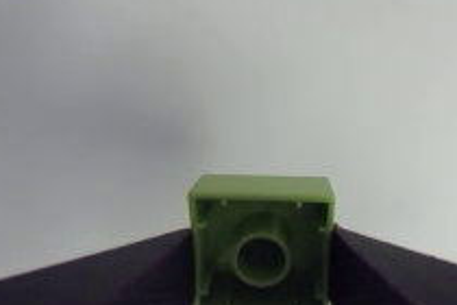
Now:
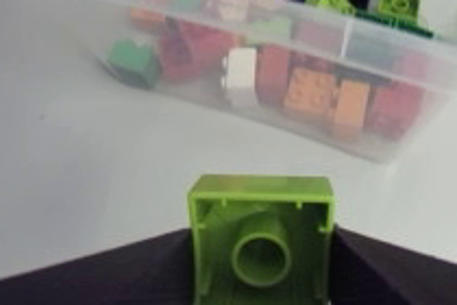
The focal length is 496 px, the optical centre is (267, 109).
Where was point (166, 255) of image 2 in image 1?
on the gripper
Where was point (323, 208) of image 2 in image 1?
on the gripper
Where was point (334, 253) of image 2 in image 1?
on the gripper
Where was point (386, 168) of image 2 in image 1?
out of view
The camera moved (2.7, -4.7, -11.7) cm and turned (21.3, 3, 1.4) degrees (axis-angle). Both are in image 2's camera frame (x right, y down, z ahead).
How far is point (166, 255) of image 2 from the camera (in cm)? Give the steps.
Match in image 1: it moves with the camera, so can't triangulate
Depth by eye: about 8.1 cm
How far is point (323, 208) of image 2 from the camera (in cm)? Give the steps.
Match in image 1: it moves with the camera, so can't triangulate
Depth by eye: about 10.8 cm
